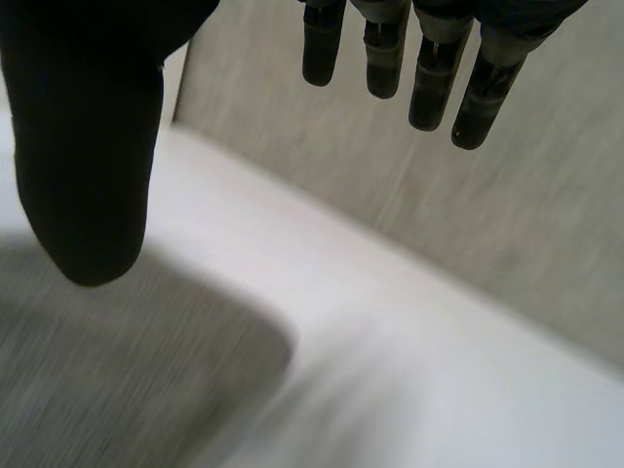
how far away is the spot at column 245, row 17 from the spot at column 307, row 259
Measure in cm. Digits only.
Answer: 55
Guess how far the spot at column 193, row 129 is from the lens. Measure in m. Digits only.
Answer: 0.90
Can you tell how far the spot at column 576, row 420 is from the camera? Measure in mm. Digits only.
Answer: 417
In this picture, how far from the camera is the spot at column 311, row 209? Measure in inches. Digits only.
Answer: 28
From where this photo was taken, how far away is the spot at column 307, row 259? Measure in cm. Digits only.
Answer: 54
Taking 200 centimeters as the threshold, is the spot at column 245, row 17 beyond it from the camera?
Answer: No.
